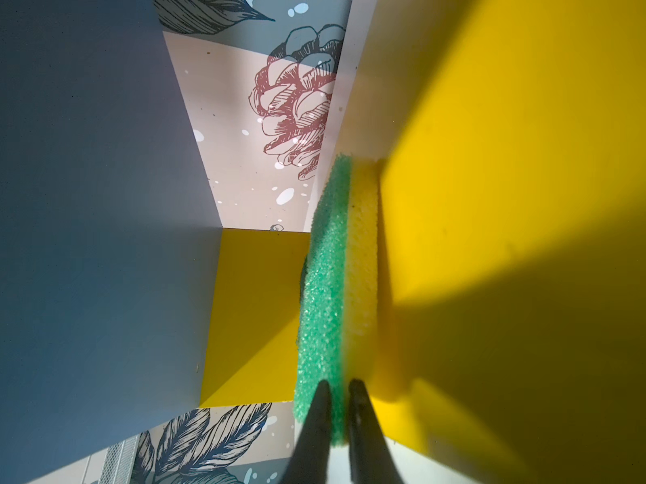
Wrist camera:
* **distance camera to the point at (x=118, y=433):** 15 centimeters
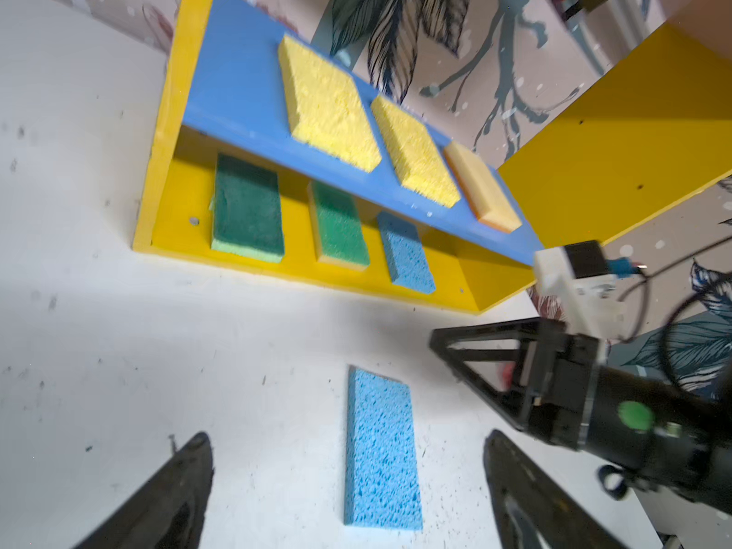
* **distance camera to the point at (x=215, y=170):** 31 centimeters
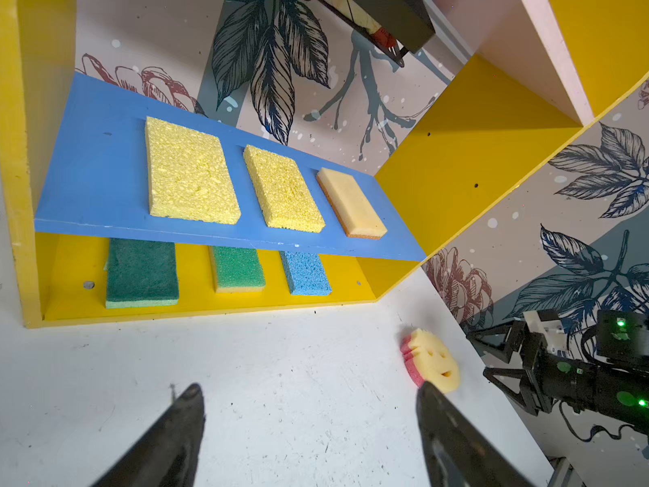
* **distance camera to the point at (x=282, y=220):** 30 centimeters
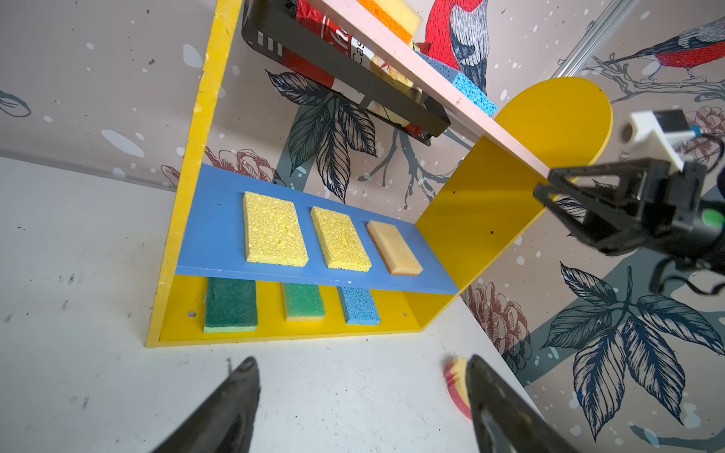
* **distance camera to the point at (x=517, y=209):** 47 centimeters
